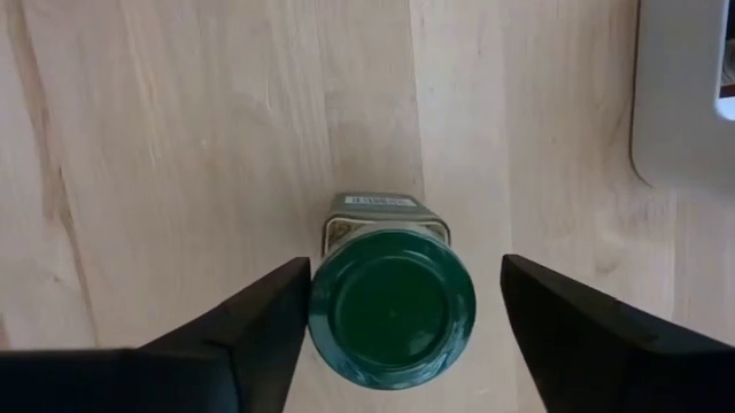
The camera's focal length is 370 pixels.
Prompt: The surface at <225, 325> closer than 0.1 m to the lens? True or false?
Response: true

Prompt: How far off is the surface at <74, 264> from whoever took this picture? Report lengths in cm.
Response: about 19.9 cm

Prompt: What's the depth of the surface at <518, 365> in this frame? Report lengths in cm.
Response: about 21.8 cm

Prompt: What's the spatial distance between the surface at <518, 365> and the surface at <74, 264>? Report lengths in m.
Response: about 0.255 m

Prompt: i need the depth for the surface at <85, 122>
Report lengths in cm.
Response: about 18.9 cm

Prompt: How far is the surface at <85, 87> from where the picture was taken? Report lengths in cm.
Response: about 18.6 cm

